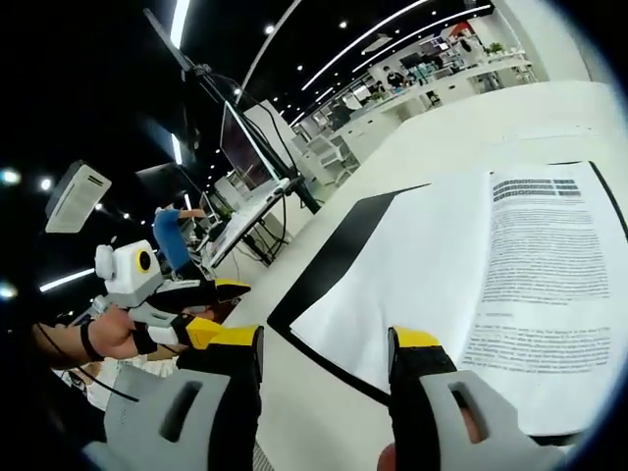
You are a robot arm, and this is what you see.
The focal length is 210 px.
Q: Is the camera closer to point (369, 132) than to point (258, 78)?
A: yes
Q: What is the distance between point (339, 305) and point (321, 210), measured point to point, in centimeters? Tell me briefly.
A: Roughly 37.4 centimeters in a straight line.
Q: distance from camera to point (258, 156), in centimeters? Answer in a sentence.
A: It's roughly 43.2 centimeters from the lens.
Q: Estimate how far from the lens point (406, 317) is. Answer in centimeters. Tell me briefly.
A: 17.0 centimeters or so.
Q: Estimate how far from the lens point (339, 305) is. Answer in centimeters. Tell me briefly.
A: Around 24.7 centimeters.
Q: In terms of distance from the camera, does point (321, 210) exceed point (394, 280)?
A: yes
Q: Can you estimate how far point (258, 78) is from point (369, 132), in centimeters? Tell me briefly.
A: Best guess: 302.1 centimeters.
Q: If I drew a straight line from point (394, 280) to point (258, 156), how long would it be, in centimeters? Answer in a sentence.
A: That's roughly 39.0 centimeters.
